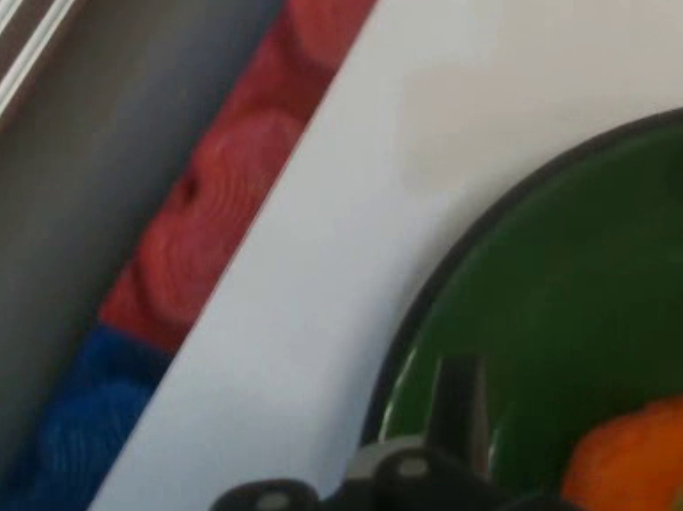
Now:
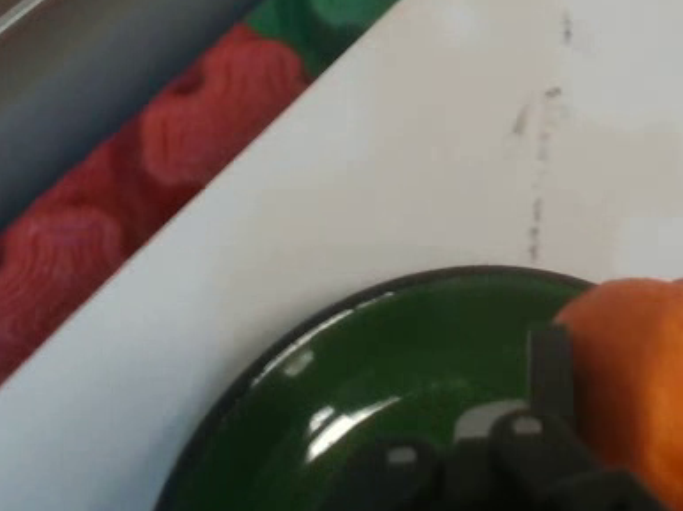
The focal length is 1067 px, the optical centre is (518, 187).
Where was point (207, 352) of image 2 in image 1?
[379, 275]
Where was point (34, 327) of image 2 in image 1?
hidden
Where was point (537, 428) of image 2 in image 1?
on the gripper
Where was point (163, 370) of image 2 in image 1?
[338, 305]
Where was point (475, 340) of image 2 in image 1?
[672, 197]
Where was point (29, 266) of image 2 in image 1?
[225, 185]
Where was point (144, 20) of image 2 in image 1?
out of view
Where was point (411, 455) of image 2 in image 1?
on the gripper
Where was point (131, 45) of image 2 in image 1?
out of view
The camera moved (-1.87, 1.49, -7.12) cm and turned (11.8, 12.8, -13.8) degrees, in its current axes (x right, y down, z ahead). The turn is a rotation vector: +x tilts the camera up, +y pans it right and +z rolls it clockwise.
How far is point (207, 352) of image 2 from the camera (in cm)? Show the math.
Match in image 1: (379, 275)
Lens distortion: small
Corrected for the turn = (379, 275) rotated by (-11.8, -12.8, 13.8) degrees = (69, 444)
Disparity in x = 69 - 207 = -138 px
Pixels from centre = 69 - 518 = -449 px
Depth = (focal length · move right - pixels from centre · move ahead) / disparity = (1067 · (-1.87) - (-449) · (-7.12)) / (-138) = (-1995.29 - 3196.88) / (-138) = -5192.17 / (-138) = 37.6 cm
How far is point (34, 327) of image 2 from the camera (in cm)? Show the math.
Match in image 1: hidden, so can't triangulate
Depth by eye ≈ 55.5 cm
